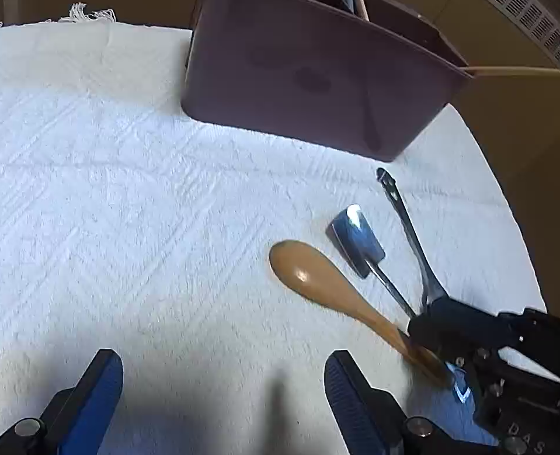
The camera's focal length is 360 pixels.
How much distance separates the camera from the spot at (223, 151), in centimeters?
22.5 centimeters
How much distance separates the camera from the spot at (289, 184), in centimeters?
23.2 centimeters
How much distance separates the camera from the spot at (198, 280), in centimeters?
17.5 centimeters
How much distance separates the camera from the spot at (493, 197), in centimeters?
35.2 centimeters
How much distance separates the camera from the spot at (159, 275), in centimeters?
16.7 centimeters
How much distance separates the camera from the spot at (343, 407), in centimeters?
9.9 centimeters
